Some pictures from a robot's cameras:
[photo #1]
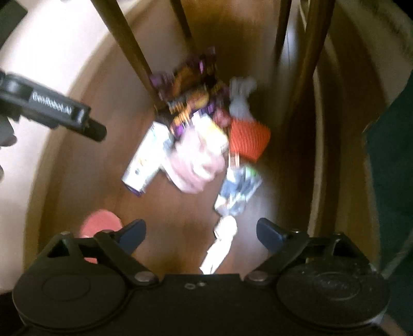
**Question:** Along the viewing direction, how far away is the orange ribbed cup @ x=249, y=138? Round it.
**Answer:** 0.45 m

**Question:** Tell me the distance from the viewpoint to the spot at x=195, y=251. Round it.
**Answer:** 0.43 m

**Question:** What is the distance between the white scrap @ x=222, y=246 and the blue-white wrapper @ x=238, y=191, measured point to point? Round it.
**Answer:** 0.13 m

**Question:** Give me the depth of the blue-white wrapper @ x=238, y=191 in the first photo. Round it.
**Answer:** 0.43 m

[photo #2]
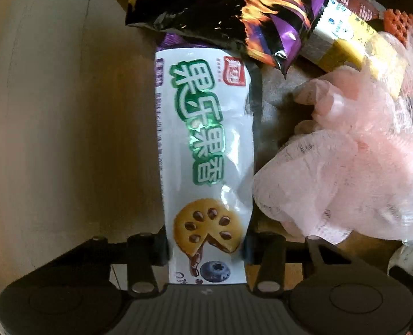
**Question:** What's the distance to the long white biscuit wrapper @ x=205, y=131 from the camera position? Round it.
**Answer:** 0.09 m

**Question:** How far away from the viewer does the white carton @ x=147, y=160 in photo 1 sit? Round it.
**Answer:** 0.46 m

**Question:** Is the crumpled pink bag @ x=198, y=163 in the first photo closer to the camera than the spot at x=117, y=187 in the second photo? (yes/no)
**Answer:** No

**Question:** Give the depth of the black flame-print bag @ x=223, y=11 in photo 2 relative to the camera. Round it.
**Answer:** 0.08 m

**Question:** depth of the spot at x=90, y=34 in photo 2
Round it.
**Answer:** 0.15 m

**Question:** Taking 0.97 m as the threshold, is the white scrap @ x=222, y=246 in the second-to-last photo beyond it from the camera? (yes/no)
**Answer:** No

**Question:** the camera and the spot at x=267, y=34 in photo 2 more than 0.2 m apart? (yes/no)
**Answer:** No

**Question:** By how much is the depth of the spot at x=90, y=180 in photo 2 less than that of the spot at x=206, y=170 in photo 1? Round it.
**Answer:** 0.25 m

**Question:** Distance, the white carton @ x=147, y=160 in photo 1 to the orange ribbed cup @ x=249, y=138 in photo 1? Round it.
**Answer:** 0.25 m

